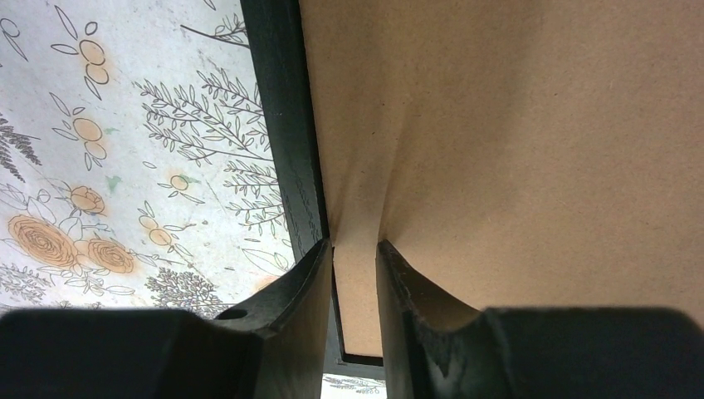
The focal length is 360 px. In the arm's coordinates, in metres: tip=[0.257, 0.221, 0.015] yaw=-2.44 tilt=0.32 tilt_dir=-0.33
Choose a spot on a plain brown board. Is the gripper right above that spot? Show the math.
Plain brown board: pixel (509, 111)
Spot straight below the gripper: (355, 240)
Error right in the picture ≈ 0.050 m
Error up in the picture ≈ 0.059 m
Picture right, in the arm's axes = (cos(yaw), sin(yaw)) = (cos(-2.44), sin(-2.44)) = (-0.764, -0.645)
Picture up, in the arm's axes = (-sin(yaw), cos(yaw)) = (0.645, -0.764)
Move = error right * picture right + error up * picture up = 0.050 * (-0.764, -0.645) + 0.059 * (0.645, -0.764) = (0.000, -0.077) m
New position = tip + move = (0.257, 0.221) + (0.000, -0.077) = (0.257, 0.144) m
Length of the move = sqrt(0.000^2 + (-0.077)^2) = 0.077 m
Lined up (within 0.02 m)? 0.077 >= 0.02, so no
